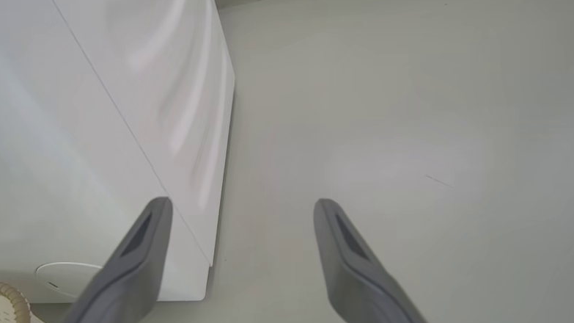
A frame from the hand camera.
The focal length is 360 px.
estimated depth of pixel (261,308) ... 42.5 cm
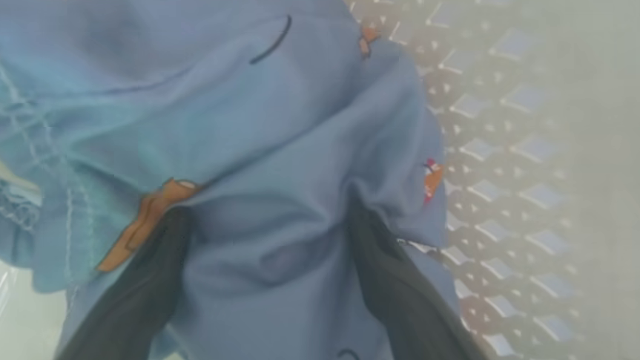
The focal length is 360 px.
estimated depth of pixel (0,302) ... 15.2 cm
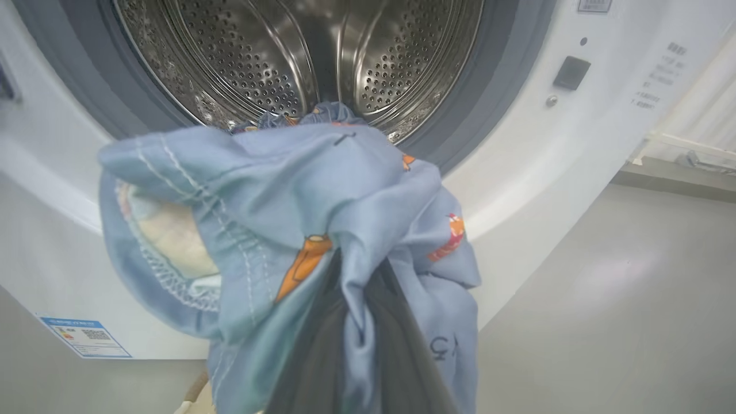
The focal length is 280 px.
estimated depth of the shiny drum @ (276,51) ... 48.7 cm
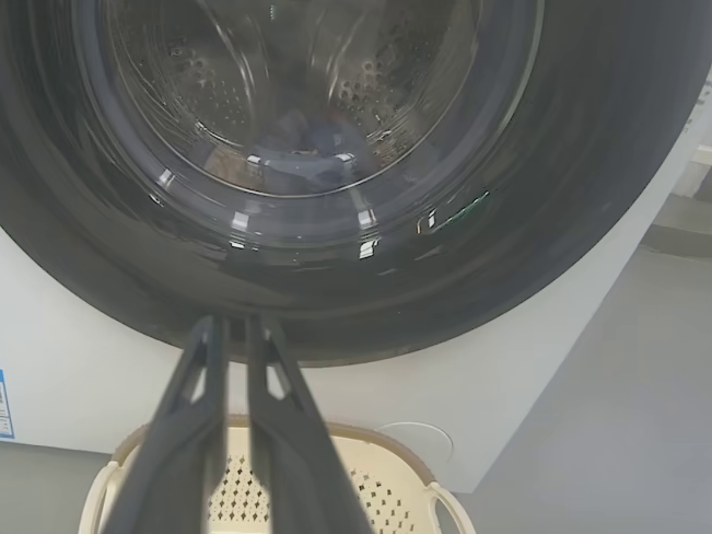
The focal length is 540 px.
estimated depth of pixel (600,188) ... 39.9 cm
